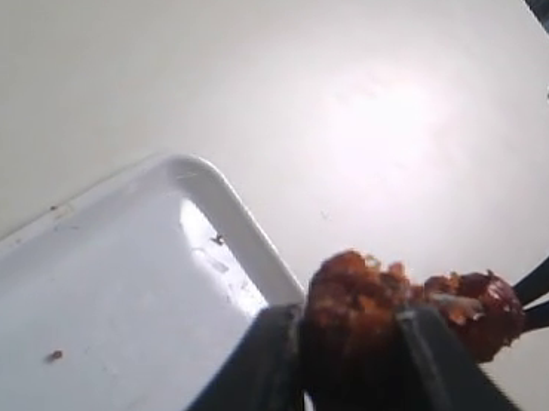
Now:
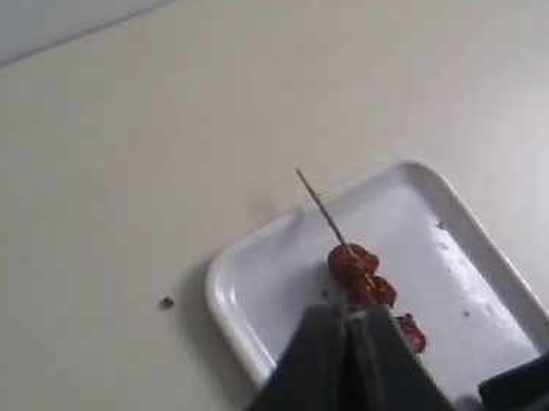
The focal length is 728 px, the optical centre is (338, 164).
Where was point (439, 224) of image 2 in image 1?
[217, 238]
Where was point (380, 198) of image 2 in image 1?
[140, 206]
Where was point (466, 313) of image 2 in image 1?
hidden
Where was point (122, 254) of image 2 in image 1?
out of view
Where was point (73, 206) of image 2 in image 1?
out of view
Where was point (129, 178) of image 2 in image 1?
out of view
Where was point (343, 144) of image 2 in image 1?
[88, 131]
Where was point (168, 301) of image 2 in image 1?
out of view
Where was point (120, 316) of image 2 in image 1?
out of view
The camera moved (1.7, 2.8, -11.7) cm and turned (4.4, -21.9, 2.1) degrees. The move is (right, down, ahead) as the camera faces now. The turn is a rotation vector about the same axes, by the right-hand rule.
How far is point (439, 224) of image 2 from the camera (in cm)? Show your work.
Match in image 1: (217, 238)
Lens distortion: small
With the camera's turn undone = (217, 238) rotated by (-4.4, 21.9, -2.1) degrees = (503, 296)
Parallax in y = 296 - 224 = 72 px
Pixels from centre = 296 - 164 = 132 px
Depth = (focal length * move down - pixels from centre * move ahead) / parallax = (728 * 2.8 - 132 * (-11.7)) / 72 = (2038.4 - (-1544.4)) / 72 = 3582.8 / 72 = 49.8 cm
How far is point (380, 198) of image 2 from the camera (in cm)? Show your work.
Match in image 1: (140, 206)
Lens distortion: small
With the camera's turn undone = (140, 206) rotated by (-4.4, 21.9, -2.1) degrees = (426, 263)
Parallax in y = 263 - 198 = 65 px
Pixels from centre = 263 - 164 = 99 px
Depth = (focal length * move down - pixels from centre * move ahead) / parallax = (728 * 2.8 - 99 * (-11.7)) / 65 = (2038.4 - (-1158.3)) / 65 = 3196.7 / 65 = 49.2 cm
